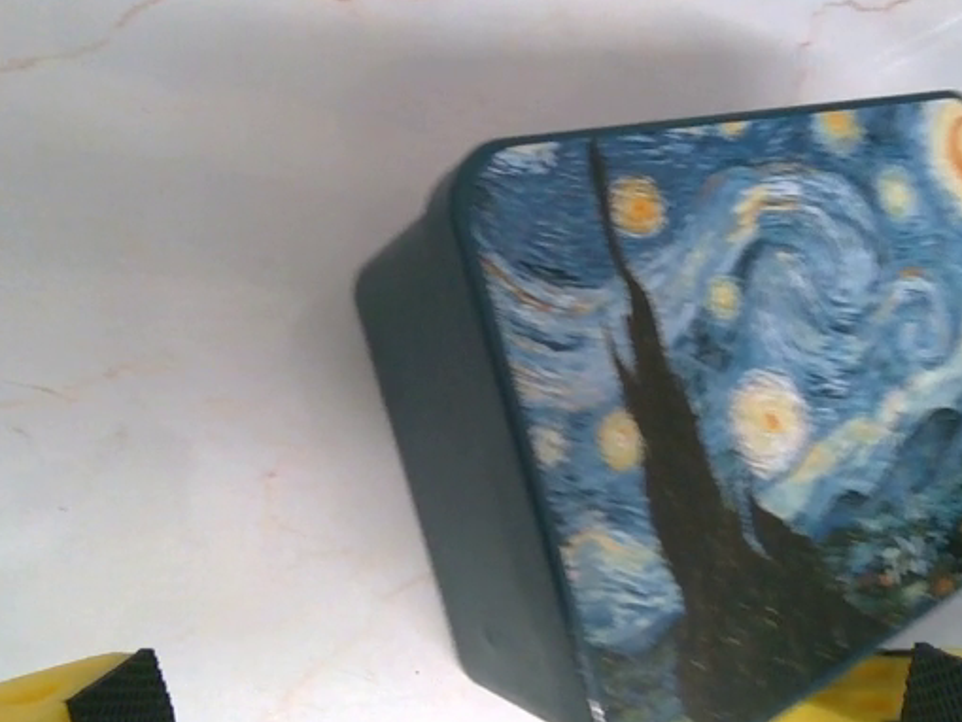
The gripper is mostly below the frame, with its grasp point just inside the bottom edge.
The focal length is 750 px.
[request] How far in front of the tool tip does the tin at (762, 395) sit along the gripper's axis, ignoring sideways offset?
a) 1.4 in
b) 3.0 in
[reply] b
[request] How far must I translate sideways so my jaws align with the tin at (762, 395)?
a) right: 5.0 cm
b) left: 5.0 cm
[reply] a
